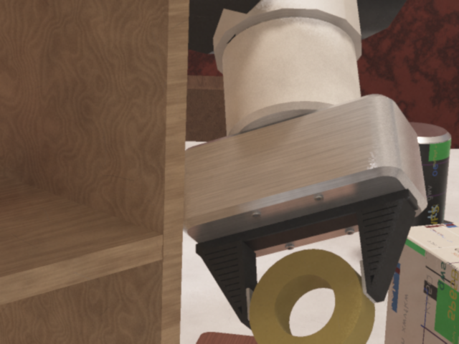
- the spot at pixel [265, 104] distance from lens: 64.8 cm.
- the spot at pixel [106, 151] observed depth: 59.5 cm.
- range to the spot at pixel [209, 51]: 70.7 cm.
- the spot at pixel [426, 334] or the spot at pixel [358, 308] nearer camera: The spot at pixel [358, 308].
- distance from camera to the spot at pixel [443, 197]: 114.2 cm.
